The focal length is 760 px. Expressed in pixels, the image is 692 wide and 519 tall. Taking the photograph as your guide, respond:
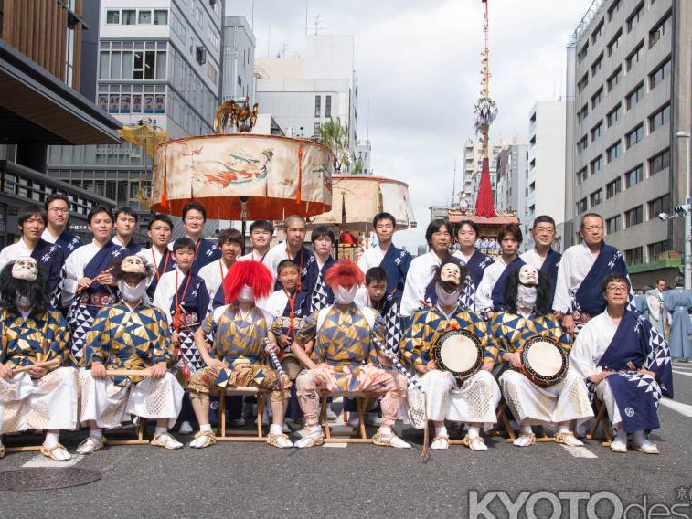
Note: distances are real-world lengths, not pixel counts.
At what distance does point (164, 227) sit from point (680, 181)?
37468 millimetres

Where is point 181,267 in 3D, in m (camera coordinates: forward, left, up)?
(6.36, 1.39, -0.07)

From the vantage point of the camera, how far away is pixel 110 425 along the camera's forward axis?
17.6 feet

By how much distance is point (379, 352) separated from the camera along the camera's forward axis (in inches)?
232

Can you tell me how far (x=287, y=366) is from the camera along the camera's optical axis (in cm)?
619

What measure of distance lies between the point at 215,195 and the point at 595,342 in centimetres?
446

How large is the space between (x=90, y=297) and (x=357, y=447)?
2.43m

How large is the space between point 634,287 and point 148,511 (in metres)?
45.4

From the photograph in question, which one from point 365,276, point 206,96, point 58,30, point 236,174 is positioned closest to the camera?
point 365,276

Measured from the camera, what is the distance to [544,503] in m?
4.12

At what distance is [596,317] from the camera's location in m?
6.08

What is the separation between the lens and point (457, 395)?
573 cm

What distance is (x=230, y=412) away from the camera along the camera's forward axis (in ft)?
21.4

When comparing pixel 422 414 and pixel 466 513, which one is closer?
pixel 466 513

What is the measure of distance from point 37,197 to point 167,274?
668 inches

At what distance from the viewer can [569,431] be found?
19.4 ft

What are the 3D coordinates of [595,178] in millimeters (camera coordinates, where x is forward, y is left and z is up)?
(55694, -18008, 5857)

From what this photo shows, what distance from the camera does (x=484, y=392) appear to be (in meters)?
5.67

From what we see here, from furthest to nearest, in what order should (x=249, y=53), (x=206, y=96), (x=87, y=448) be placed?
(x=249, y=53) → (x=206, y=96) → (x=87, y=448)

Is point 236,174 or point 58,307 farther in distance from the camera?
point 236,174

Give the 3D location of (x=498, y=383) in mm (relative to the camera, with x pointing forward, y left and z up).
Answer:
(5941, -1177, -957)

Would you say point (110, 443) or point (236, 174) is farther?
point (236, 174)

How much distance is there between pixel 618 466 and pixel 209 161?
5.37m
